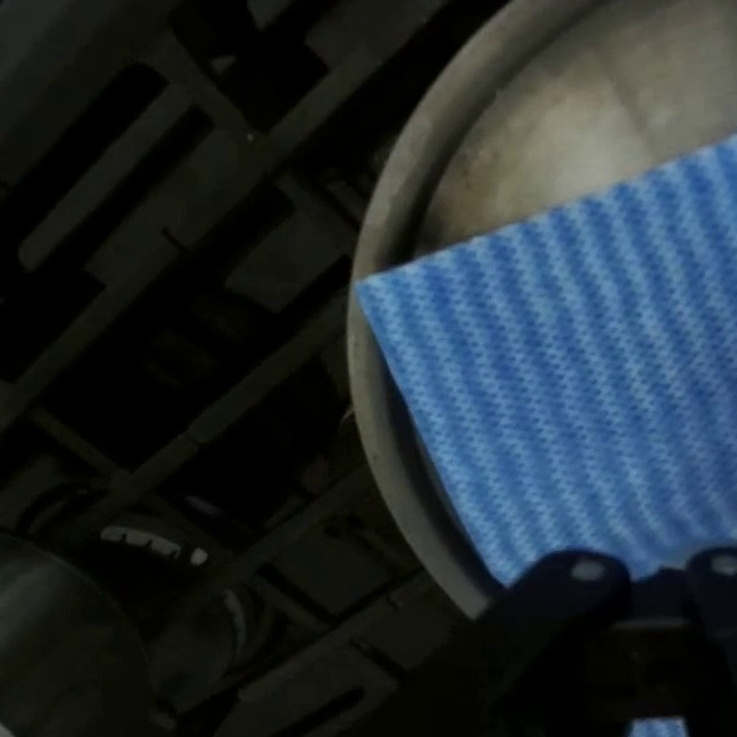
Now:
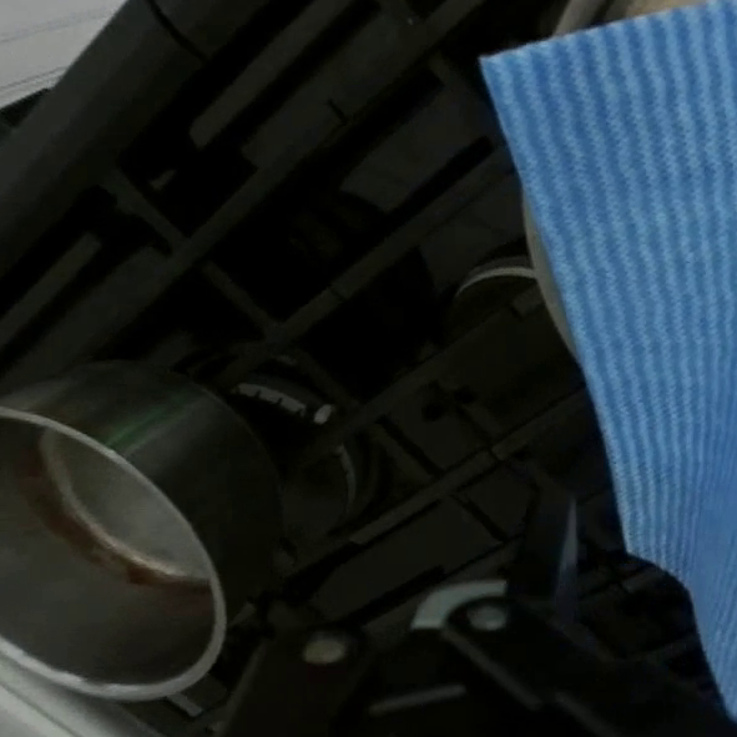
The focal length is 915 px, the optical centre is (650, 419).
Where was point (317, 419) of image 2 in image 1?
[194, 561]
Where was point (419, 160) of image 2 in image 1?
[279, 286]
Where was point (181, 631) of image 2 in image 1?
out of view
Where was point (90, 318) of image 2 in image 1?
out of view
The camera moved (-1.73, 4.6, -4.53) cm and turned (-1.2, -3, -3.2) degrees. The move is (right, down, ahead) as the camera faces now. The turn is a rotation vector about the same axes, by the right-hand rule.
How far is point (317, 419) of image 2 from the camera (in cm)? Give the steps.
Match in image 1: (194, 561)
Lens distortion: small
With the camera's turn undone = (194, 561) rotated by (1.2, 3, 3.2) degrees = (247, 515)
Parallax in y = 515 - 419 = 96 px
Pixels from centre = 515 - 419 = 96 px
Depth = (focal length * move down - pixels from centre * move ahead) / parallax = (915 * 4.6 - 96 * (-4.53)) / 96 = (4209 - (-434.88)) / 96 = 4643.88 / 96 = 48.4 cm
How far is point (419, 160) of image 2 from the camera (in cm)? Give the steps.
Match in image 1: (279, 286)
Lens distortion: small
With the camera's turn undone = (279, 286) rotated by (1.2, 3, 3.2) degrees = (341, 250)
Parallax in y = 250 - 160 = 90 px
Pixels from centre = 250 - 419 = -169 px
Depth = (focal length * move down - pixels from centre * move ahead) / parallax = (915 * 4.6 - (-169) * (-4.53)) / 90 = (4209 - 765.57) / 90 = 3443.43 / 90 = 38.3 cm
